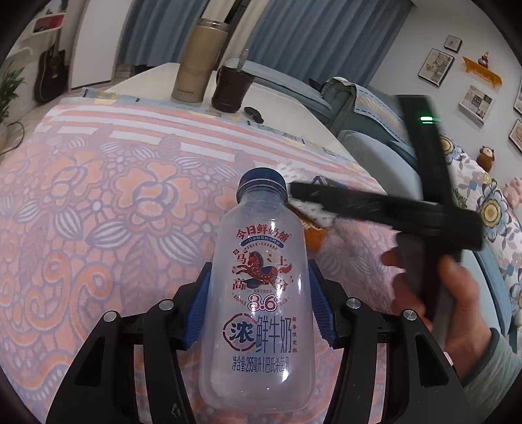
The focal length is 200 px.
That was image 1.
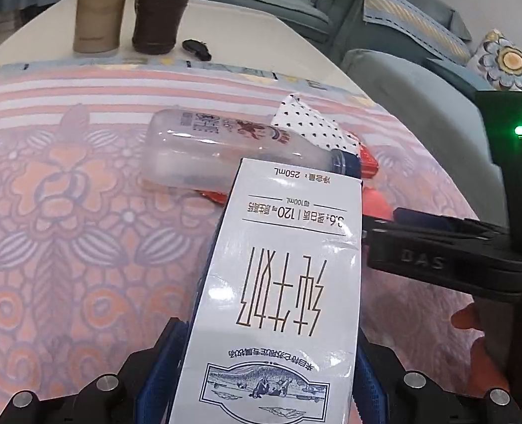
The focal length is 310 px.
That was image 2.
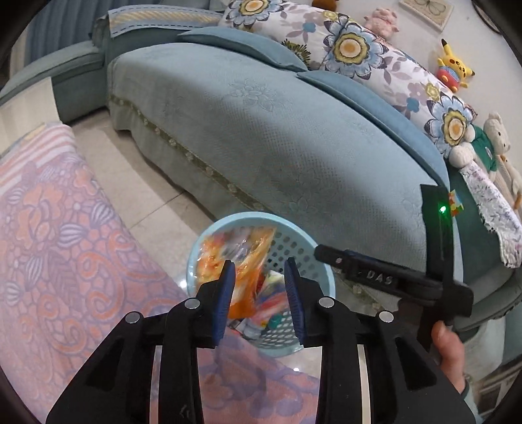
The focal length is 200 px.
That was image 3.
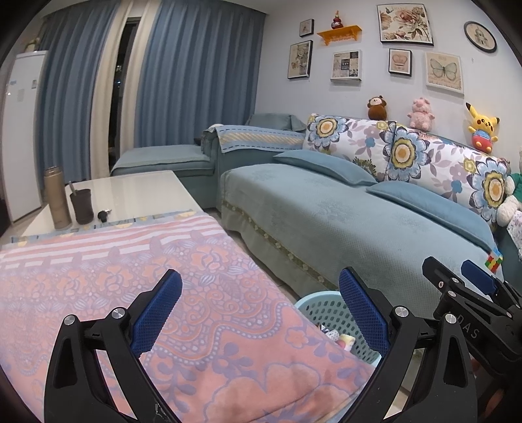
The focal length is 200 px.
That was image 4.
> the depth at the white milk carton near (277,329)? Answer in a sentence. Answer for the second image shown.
The distance from the camera to the white milk carton near (277,329) is 9.3 centimetres.
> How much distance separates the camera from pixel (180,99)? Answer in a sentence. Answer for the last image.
Seen from the camera, pixel (180,99) lies at a depth of 187.4 centimetres.
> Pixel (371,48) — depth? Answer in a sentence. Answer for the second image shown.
The depth of pixel (371,48) is 100.9 centimetres.
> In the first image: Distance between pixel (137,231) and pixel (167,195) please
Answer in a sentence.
A straight line from pixel (137,231) to pixel (167,195) would be 4.8 centimetres long.
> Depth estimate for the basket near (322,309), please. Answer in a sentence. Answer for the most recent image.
The range from the camera to the basket near (322,309) is 52.5 centimetres.
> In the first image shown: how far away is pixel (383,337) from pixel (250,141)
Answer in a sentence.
Pixel (383,337) lies at a distance from pixel (250,141) of about 30.5 centimetres.
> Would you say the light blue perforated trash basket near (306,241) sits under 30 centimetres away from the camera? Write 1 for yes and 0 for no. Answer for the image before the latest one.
0
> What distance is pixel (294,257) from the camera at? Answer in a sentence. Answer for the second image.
The range from the camera to pixel (294,257) is 10.9 centimetres.
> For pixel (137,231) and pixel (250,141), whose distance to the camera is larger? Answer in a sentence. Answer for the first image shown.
When pixel (137,231) and pixel (250,141) are compared by camera distance, the farther is pixel (250,141).
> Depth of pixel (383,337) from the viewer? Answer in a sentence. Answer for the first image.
The camera sees pixel (383,337) at a depth of 6.0 centimetres.
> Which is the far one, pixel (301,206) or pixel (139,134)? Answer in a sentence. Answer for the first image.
In terms of distance to the camera, between pixel (301,206) and pixel (139,134) the larger belongs to pixel (139,134).
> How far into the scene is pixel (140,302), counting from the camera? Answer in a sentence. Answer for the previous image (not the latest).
The depth of pixel (140,302) is 11.6 centimetres.
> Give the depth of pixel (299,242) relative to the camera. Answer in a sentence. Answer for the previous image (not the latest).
Pixel (299,242) has a depth from the camera of 41.8 centimetres.
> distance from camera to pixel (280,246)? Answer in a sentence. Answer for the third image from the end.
The distance from the camera to pixel (280,246) is 11.1 centimetres.
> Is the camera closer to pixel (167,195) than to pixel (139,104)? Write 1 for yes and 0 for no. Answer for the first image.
1
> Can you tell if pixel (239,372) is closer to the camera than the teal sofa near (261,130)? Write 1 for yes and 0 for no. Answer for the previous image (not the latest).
1
